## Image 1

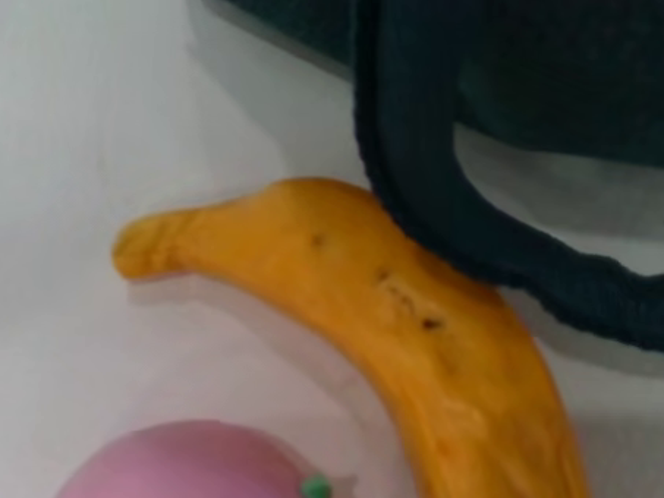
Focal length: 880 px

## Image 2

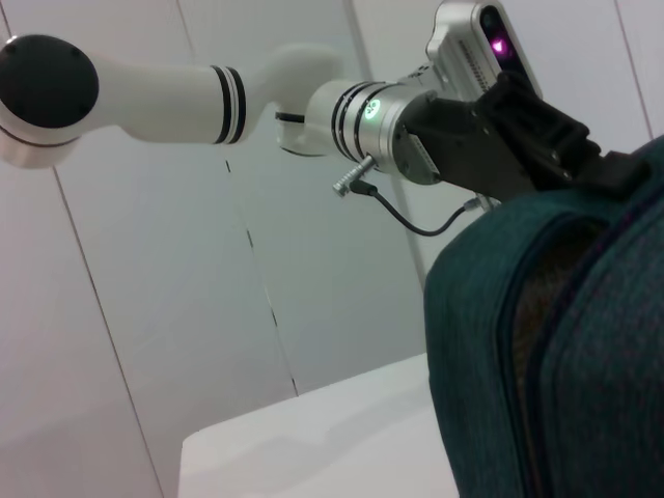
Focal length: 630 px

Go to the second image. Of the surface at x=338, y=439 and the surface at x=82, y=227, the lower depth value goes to the surface at x=338, y=439.
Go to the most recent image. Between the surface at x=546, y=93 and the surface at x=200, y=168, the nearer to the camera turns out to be the surface at x=546, y=93.
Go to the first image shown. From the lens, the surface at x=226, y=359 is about 21.0cm away.
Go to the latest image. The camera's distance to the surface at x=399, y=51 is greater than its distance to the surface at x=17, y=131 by 76.1cm.
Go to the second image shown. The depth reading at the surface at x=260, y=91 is 46.8cm.
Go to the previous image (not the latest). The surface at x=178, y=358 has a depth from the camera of 21.0cm.
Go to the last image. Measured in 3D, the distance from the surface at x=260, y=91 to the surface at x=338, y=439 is 31.7cm.
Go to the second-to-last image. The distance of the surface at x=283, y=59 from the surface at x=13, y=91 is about 7.0cm.
